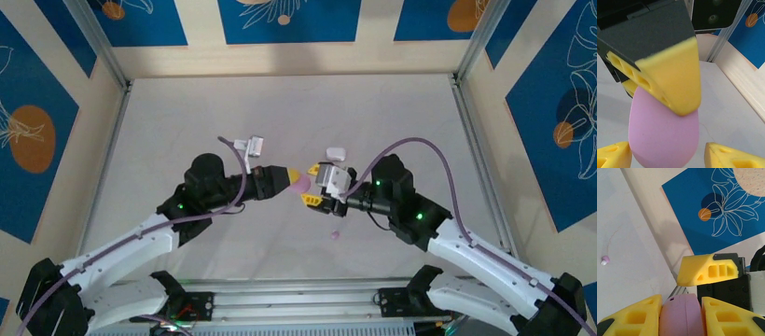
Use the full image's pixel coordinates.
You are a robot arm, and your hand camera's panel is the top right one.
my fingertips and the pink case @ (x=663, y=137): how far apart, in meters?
0.016m
